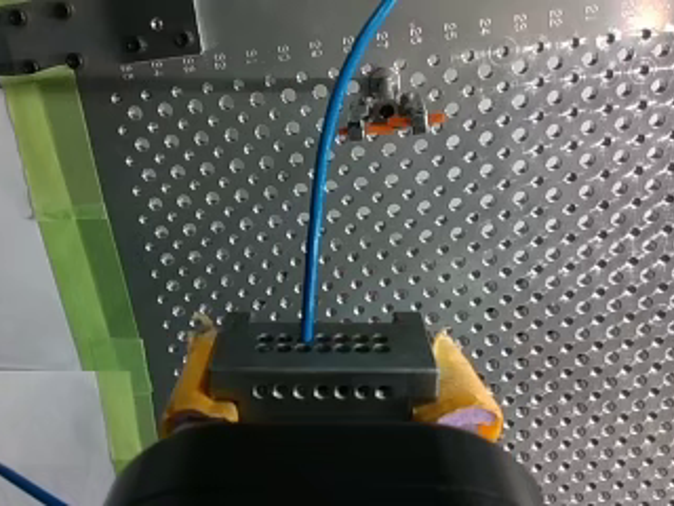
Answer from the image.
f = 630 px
(1) What distance is the surface at (28, 401) from the camera at in centimetres?
Solution: 49cm
(2) The surface at (125, 241) is less than 30cm from camera, true?
Solution: nope
(3) Tell me the distance between the camera and the surface at (533, 405). (in centimetres)
Solution: 47cm
(4) Say the depth of the surface at (491, 184). (in centimetres)
Solution: 41cm
(5) Tell me the distance between the camera and the surface at (89, 216). (in centimetres)
Solution: 43cm
(6) what depth is the surface at (144, 294) at
(in centimetres)
Solution: 45cm
(7) How far back from the lens is the surface at (384, 178) in centimetres?
Solution: 41cm
